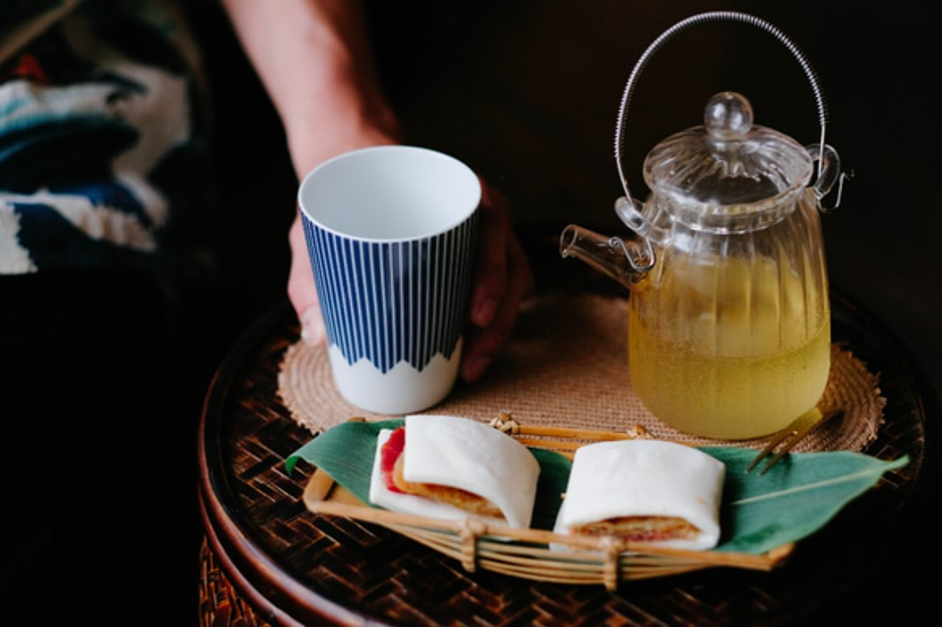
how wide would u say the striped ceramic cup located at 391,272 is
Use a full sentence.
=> For the striped ceramic cup located at 391,272, the width is 0.076m.
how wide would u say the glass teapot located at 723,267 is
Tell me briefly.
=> For the glass teapot located at 723,267, the width is 0.116m.
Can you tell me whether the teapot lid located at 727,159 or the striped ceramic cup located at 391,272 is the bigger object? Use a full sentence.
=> Judging true size, the larger of the teapot lid located at 727,159 and the striped ceramic cup located at 391,272 is the striped ceramic cup.
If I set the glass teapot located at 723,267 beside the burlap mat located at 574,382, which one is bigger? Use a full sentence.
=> The bigger of the two, the glass teapot located at 723,267 or the burlap mat located at 574,382, is the burlap mat.
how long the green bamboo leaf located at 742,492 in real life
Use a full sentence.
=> The overall length of the green bamboo leaf located at 742,492 works out to 0.254m.
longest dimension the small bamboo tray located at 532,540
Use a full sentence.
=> The maximum extent of the small bamboo tray located at 532,540 is roughly 0.198m.
